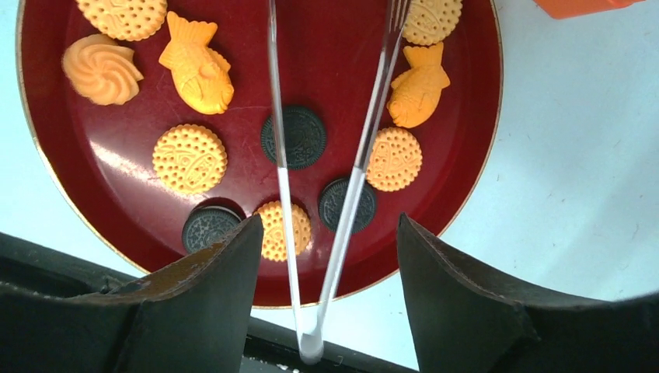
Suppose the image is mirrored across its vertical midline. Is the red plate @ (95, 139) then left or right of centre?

Right.

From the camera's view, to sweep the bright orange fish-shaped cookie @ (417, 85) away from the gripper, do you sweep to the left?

No.

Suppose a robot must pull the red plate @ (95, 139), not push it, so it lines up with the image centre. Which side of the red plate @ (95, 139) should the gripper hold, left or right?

Right.

